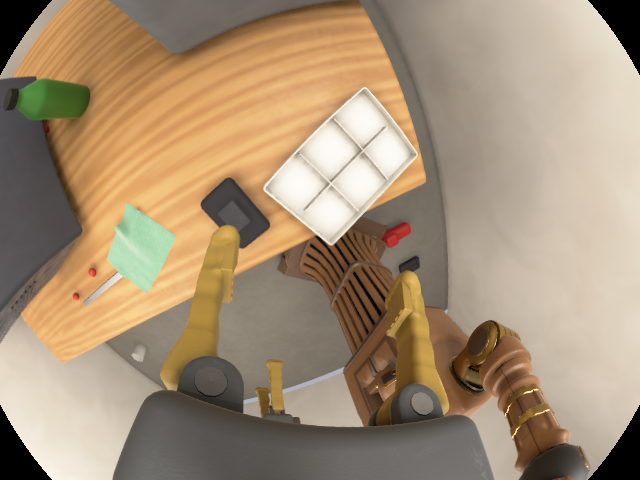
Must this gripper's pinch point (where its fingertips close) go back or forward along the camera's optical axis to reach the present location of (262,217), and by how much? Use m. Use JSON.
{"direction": "forward", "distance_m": 0.297}

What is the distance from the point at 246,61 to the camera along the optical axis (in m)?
0.309

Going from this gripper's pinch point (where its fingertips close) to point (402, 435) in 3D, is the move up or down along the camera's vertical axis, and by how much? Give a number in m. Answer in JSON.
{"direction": "down", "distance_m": 0.026}

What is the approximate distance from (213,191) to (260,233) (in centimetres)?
13.1

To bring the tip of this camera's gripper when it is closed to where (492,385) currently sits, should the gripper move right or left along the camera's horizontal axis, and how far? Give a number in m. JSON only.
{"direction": "right", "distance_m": 0.293}

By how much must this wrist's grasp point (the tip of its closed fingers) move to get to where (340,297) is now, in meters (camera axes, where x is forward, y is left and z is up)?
(0.694, -0.082, -0.208)

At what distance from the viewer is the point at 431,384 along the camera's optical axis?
2.39 inches

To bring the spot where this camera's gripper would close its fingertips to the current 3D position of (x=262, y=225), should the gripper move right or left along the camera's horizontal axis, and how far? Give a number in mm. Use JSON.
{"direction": "left", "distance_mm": 117}

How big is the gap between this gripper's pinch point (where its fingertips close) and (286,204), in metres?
0.338

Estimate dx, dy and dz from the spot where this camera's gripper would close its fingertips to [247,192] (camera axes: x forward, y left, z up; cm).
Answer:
(29.1, 14.9, 11.6)

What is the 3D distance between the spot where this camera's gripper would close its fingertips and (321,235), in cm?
35.2

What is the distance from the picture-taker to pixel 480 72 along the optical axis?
0.570 m

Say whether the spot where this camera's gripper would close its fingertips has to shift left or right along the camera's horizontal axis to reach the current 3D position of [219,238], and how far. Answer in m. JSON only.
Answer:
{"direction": "left", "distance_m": 0.053}

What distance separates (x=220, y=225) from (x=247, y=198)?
0.080m

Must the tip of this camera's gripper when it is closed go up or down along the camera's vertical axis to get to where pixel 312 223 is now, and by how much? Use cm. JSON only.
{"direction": "up", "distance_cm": 5.5}

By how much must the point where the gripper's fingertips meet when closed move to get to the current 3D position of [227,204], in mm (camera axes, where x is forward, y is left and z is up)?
(257, 179, 87)

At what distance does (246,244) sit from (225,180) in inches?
5.58

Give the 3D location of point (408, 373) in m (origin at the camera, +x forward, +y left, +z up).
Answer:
(0.070, -0.035, -0.053)

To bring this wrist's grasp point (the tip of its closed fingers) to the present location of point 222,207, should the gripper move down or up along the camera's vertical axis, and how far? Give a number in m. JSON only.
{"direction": "up", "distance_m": 0.082}

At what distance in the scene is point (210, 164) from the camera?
15.04 inches
